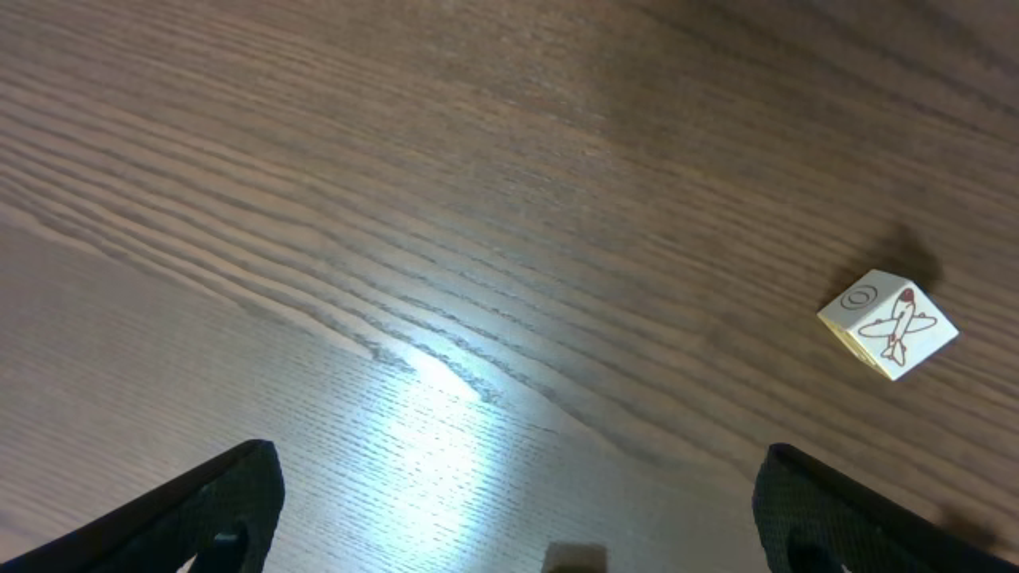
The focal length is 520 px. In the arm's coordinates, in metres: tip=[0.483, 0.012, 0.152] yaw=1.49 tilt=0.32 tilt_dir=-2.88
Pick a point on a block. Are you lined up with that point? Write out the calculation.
Block: pixel (882, 317)
Spot straight below the gripper: (549, 306)
Gap right in the picture: about 0.134 m
Gap up in the picture: about 0.006 m (measured in the arm's xy plane; from this camera angle, the point appears below the landing spot)
Picture right, in the arm's axes = (cos(yaw), sin(yaw)) = (cos(1.49), sin(1.49)) = (0.081, 0.997)
Picture up, in the arm's axes = (-sin(yaw), cos(yaw)) = (-0.997, 0.081)
Move = gap right * picture right + gap up * picture up = 0.134 * (0.081, 0.997) + 0.006 * (-0.997, 0.081) = (0.005, 0.134) m
Goal = tip + move = (0.483, 0.012) + (0.005, 0.134) = (0.488, 0.146) m
Length of the move = sqrt(0.005^2 + 0.134^2) = 0.134 m
Lined up (within 0.02 m)? 0.134 >= 0.02, so no
